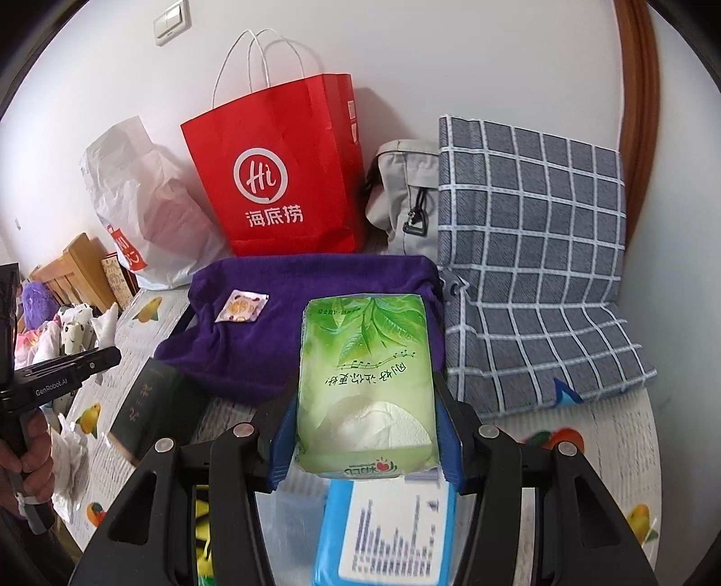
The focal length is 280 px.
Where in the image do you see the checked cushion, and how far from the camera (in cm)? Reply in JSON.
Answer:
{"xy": [536, 253], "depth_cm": 26.8}

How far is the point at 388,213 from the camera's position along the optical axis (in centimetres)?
36.7

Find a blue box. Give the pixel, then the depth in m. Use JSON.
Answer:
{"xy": [388, 532], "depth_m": 0.133}

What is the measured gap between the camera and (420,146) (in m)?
0.291

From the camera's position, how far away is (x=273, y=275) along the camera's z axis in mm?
396

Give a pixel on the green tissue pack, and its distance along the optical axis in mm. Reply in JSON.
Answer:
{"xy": [366, 383], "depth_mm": 96}

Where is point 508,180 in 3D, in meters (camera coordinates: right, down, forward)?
(0.150, -0.133, 0.245)

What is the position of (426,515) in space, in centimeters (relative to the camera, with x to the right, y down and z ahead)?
(3.8, 13.4, 13.8)

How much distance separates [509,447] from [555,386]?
20.4 centimetres

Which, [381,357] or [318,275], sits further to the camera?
[318,275]

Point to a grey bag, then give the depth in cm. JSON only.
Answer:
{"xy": [401, 199], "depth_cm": 34.7}

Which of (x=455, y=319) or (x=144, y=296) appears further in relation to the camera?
(x=144, y=296)

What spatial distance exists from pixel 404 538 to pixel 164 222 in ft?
1.621

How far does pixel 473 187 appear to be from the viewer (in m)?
0.250

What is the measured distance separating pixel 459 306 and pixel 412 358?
184mm

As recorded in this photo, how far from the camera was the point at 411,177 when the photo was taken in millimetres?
320

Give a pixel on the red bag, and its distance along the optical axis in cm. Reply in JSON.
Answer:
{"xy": [275, 180], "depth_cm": 32.9}

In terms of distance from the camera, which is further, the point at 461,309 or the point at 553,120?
the point at 553,120

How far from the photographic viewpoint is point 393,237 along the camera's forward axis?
40.4 cm

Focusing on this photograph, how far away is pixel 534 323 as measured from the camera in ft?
0.910

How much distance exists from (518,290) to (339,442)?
11.04 inches

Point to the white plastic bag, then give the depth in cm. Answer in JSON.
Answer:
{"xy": [144, 203], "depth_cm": 30.0}

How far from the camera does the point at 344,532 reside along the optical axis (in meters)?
0.136
